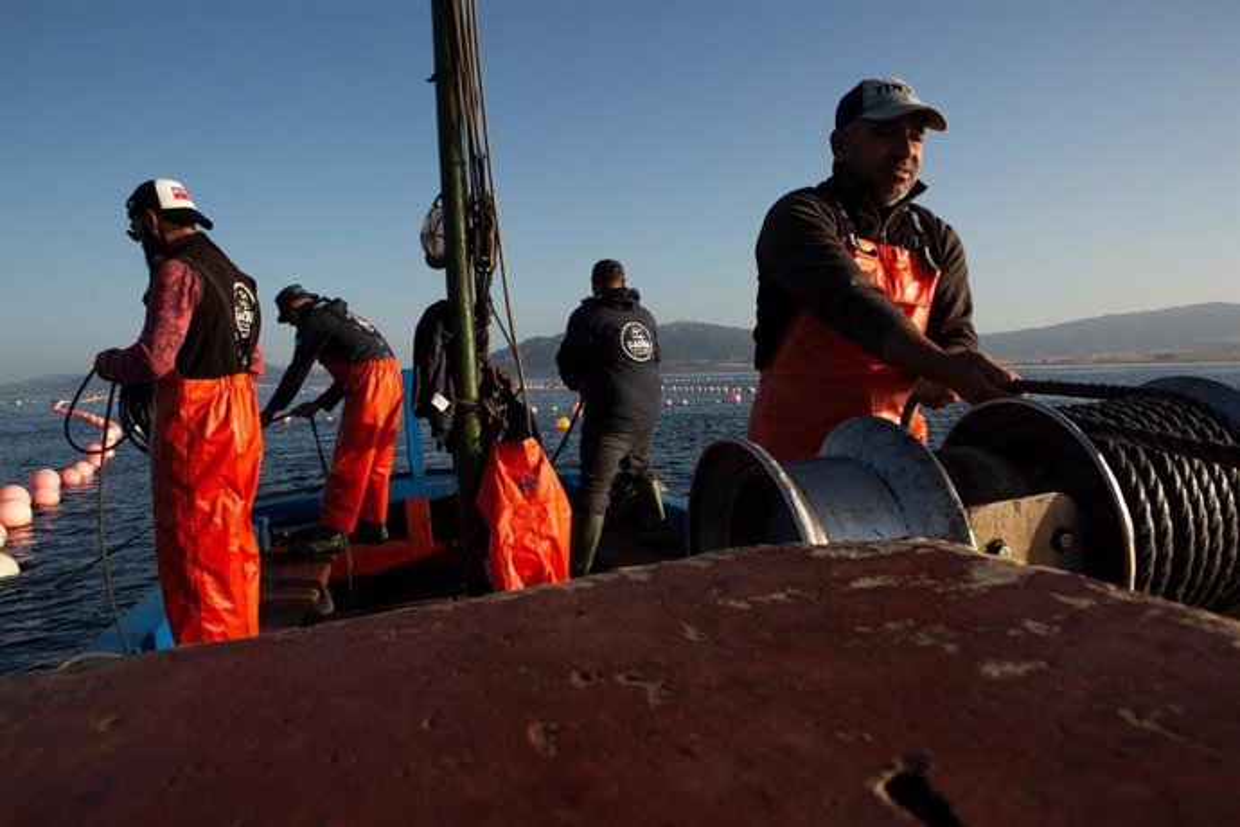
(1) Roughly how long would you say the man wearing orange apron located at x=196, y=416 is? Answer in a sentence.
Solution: Lengthwise, the man wearing orange apron located at x=196, y=416 comes in at around 1.6 metres.
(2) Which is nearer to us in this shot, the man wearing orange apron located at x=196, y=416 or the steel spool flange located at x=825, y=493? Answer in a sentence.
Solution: Of the man wearing orange apron located at x=196, y=416 and the steel spool flange located at x=825, y=493, nearest the camera position is the steel spool flange.
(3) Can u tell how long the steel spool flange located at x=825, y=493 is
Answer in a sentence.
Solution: Measured along its longest side, the steel spool flange located at x=825, y=493 is about 0.5 metres.
